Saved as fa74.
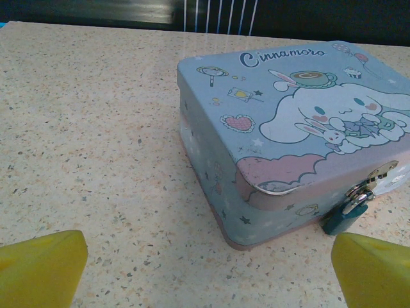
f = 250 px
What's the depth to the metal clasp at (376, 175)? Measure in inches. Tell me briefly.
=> Estimated at 5.7 in.
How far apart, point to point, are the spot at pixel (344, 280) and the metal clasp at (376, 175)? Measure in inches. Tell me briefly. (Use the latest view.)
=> Straight line: 3.3 in.
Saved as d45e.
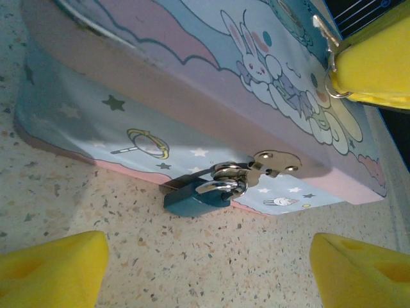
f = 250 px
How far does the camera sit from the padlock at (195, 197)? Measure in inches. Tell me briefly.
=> Estimated at 4.5 in.
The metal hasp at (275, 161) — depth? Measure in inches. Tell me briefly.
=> 3.6 in.
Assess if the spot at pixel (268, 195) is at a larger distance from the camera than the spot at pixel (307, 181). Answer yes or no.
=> Yes
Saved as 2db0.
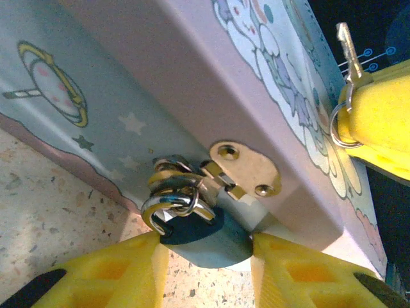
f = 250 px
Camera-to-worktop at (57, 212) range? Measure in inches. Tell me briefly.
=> About 3.3 in from the camera.
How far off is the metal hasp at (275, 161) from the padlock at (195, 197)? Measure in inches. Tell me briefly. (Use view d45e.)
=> About 1.6 in, straight-line.
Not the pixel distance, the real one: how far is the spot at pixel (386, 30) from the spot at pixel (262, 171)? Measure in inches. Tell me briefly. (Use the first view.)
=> ~18.9 in
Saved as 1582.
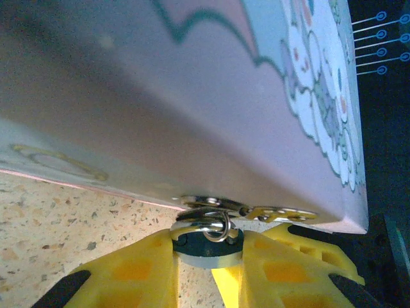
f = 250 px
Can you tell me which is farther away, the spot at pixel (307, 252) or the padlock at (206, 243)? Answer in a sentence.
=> The farther one is the spot at pixel (307, 252).
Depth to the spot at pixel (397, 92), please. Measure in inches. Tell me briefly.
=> Maybe 20.1 in.
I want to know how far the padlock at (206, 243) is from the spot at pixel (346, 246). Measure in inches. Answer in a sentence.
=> I'd say 3.4 in.
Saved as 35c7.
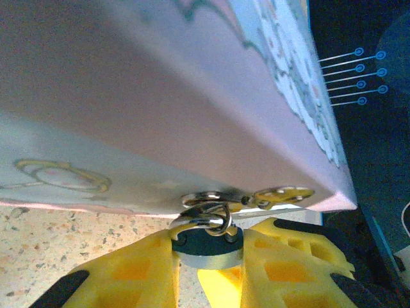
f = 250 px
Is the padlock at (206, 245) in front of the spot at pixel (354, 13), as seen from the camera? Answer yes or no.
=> Yes
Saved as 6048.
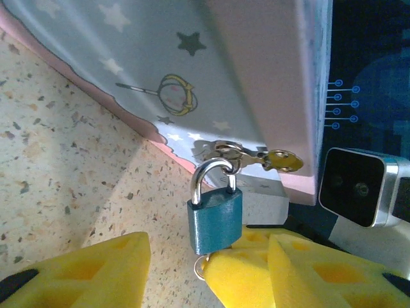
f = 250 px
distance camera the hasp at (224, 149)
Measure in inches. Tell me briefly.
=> About 4.1 in.
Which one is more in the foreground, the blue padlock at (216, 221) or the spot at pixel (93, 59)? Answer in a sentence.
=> It's the spot at pixel (93, 59).
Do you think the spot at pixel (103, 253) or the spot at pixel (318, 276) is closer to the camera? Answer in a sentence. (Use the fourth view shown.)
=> The spot at pixel (318, 276) is nearer.
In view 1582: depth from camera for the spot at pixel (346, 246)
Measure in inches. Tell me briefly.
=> Close to 5.0 in.
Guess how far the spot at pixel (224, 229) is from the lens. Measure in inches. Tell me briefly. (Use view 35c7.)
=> Close to 3.1 in.
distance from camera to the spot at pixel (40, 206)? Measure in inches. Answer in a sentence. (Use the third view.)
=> The spot at pixel (40, 206) sits about 3.2 in away.
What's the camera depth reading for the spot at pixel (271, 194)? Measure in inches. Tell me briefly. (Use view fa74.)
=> Roughly 4.5 in from the viewpoint.
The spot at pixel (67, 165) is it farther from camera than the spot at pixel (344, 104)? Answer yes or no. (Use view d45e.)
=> No
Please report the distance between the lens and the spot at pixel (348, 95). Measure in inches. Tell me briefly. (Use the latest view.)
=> About 24.4 in from the camera.
